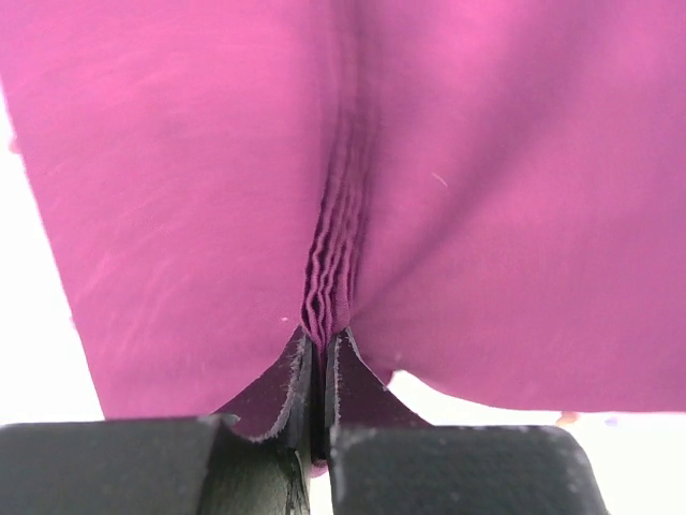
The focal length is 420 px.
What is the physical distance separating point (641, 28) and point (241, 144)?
133mm

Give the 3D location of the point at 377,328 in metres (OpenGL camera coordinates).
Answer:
(0.010, -0.024, -0.145)

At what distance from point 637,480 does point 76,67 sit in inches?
10.70

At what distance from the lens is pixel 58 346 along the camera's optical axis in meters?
0.222

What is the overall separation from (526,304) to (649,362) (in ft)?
0.188

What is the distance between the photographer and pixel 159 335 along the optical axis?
149 millimetres

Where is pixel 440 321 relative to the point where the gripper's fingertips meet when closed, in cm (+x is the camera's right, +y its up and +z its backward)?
(4.0, 0.3, -0.1)

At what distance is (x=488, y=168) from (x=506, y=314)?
0.054 meters

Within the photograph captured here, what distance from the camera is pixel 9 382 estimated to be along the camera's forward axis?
0.232m

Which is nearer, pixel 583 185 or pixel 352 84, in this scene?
pixel 352 84

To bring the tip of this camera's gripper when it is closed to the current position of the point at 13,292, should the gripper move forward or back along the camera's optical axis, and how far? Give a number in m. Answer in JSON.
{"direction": "forward", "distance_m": 0.068}

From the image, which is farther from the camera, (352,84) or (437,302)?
(437,302)

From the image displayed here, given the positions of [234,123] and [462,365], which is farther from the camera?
[462,365]

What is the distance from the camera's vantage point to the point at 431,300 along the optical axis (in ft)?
0.475

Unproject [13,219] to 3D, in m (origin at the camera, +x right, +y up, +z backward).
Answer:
(-0.168, 0.021, -0.206)

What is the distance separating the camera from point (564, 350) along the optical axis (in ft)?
0.526

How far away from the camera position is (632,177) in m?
0.145

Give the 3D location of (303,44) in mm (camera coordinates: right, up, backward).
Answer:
(-14, 64, -123)

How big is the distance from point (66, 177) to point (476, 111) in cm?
13.8

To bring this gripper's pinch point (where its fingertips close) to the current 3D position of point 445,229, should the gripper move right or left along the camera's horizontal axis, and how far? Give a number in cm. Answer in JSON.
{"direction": "right", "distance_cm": 3.9}

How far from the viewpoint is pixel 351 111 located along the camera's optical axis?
12.3 centimetres

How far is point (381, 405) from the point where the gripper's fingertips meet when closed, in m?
0.070

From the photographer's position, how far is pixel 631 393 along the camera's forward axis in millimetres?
162

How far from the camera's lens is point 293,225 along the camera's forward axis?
133 mm
